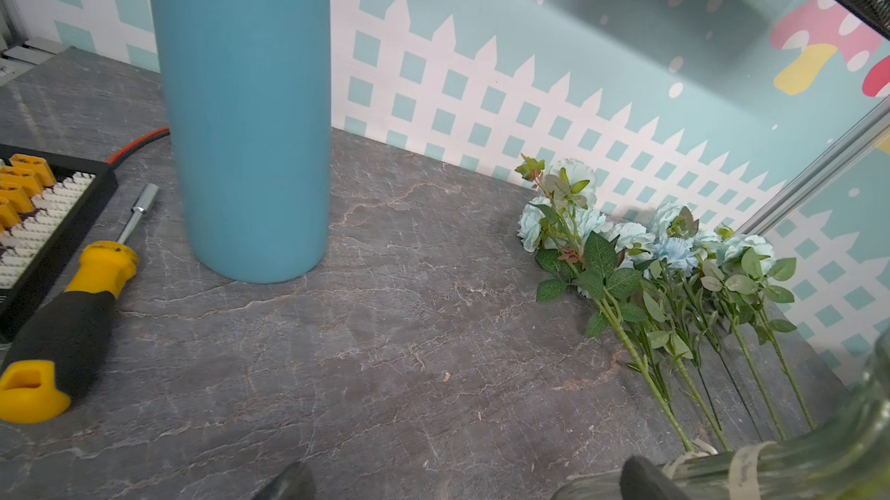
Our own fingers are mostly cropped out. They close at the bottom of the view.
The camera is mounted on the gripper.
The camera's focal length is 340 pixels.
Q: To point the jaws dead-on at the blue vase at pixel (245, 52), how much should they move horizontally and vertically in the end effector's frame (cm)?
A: left by 10.5 cm, up by 11.0 cm
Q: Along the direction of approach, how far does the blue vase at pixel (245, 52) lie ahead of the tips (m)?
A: about 0.129 m
